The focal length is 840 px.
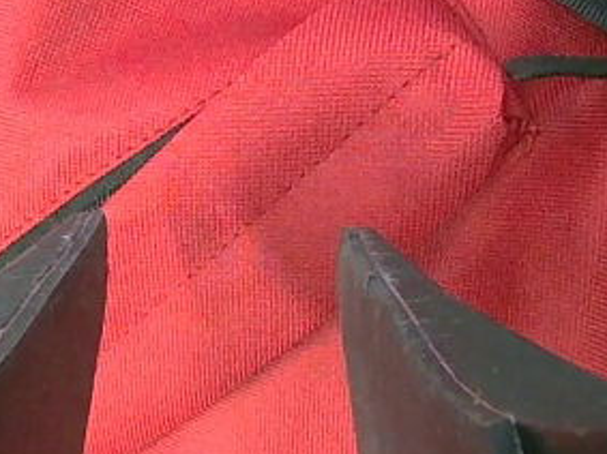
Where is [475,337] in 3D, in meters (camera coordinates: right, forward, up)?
(0.019, 0.096, -0.012)

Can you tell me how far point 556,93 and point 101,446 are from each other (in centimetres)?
14.1

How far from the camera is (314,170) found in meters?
0.18

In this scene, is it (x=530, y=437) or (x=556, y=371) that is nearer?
(x=530, y=437)

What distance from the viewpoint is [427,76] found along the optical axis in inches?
6.72

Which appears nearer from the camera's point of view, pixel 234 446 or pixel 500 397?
pixel 500 397

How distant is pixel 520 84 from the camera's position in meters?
0.19

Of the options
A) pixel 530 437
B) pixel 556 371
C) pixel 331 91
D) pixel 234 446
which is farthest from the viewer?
pixel 234 446

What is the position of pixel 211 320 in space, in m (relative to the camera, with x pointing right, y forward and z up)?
(-0.021, 0.194, -0.021)

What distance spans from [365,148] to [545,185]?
0.04m

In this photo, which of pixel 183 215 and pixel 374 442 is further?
pixel 183 215

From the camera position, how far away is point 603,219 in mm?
189

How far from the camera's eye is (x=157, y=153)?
7.26 inches

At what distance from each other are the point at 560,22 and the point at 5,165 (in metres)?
0.13

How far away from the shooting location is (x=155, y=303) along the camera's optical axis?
196mm

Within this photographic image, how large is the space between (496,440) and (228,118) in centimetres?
12.5

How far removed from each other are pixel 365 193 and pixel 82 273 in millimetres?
73

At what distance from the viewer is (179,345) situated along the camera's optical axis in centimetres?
19.9

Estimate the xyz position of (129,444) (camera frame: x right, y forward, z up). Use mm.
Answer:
(-45, 218, -55)

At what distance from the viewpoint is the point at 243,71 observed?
0.605ft

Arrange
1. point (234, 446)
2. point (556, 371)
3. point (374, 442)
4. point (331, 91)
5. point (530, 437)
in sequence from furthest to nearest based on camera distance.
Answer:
point (234, 446) → point (331, 91) → point (374, 442) → point (556, 371) → point (530, 437)

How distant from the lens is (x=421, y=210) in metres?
0.18
